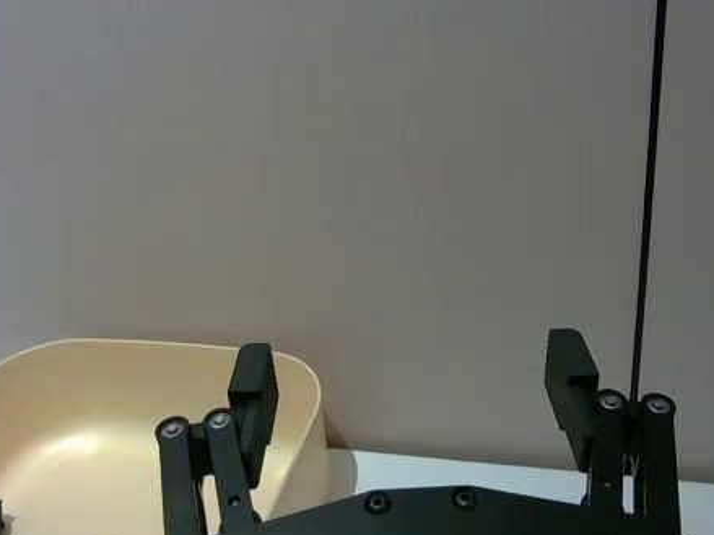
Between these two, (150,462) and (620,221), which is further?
(150,462)

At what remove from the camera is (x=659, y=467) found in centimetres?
13.5

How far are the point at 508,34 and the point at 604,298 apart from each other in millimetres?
160

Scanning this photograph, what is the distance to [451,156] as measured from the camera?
1.125 feet

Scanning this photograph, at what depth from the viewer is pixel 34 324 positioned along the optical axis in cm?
49.2

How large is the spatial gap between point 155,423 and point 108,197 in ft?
0.564

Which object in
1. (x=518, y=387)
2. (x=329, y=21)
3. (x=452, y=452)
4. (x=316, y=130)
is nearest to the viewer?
(x=329, y=21)

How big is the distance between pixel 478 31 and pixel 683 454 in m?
0.294

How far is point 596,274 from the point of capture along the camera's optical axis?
1.166 feet

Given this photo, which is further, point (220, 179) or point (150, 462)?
point (150, 462)

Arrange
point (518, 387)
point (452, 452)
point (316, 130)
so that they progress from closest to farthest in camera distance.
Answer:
point (316, 130), point (518, 387), point (452, 452)

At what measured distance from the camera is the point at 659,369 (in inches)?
14.81

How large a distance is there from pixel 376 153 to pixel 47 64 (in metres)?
0.202

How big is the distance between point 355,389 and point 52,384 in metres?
0.222

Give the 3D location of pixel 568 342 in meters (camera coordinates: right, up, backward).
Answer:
(0.055, -0.020, -0.166)

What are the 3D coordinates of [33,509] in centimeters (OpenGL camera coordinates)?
(-21.5, -16.1, -45.1)

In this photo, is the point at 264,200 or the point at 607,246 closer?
the point at 607,246

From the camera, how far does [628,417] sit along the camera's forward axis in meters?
0.147

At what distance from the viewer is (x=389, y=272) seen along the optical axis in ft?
1.280

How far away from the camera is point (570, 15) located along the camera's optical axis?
0.954ft

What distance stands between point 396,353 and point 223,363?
118 mm

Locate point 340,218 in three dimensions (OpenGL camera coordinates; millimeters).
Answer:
(-9, 29, -380)

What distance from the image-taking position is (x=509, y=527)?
111 millimetres
